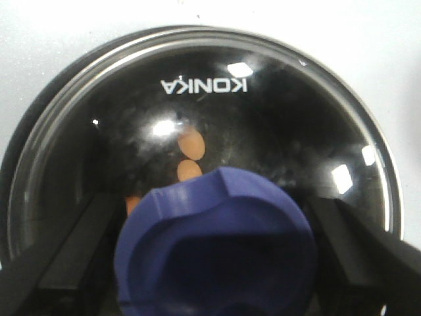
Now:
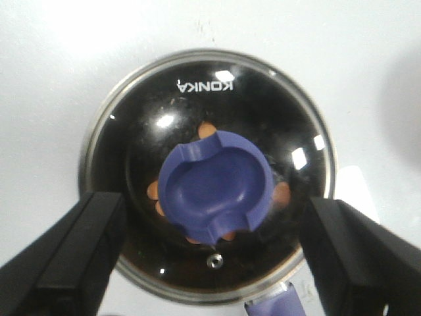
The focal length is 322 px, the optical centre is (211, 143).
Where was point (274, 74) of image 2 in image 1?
[310, 68]
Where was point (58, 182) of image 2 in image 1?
out of view
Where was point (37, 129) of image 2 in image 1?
out of view
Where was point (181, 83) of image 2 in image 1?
[168, 81]
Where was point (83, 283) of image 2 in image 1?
on the gripper
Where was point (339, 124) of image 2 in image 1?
hidden
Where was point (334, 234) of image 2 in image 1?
on the gripper
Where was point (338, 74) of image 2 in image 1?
[373, 67]
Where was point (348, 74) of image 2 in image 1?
[385, 67]
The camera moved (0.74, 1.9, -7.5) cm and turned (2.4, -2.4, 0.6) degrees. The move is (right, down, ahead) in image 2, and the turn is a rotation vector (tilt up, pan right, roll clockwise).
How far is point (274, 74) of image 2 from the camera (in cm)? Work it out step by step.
Same point in image 1: (310, 68)
Lens distortion: small
Without the rotation = (310, 68) rotated by (-2.4, 2.4, -0.6) degrees = (323, 80)
Disparity in x = 323 − 274 = 49 px
Pixels from centre = 323 − 211 = 112 px
Depth = (focal length × move right − pixels from centre × move ahead) / disparity = (322 × 0.74 − 112 × (-7.5)) / 49 = (238.28 − (-840)) / 49 = 1078.28 / 49 = 22.0 cm
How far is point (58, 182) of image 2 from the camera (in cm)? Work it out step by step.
Same point in image 1: out of view, so can't triangulate
Depth by eye ≈ 30.4 cm
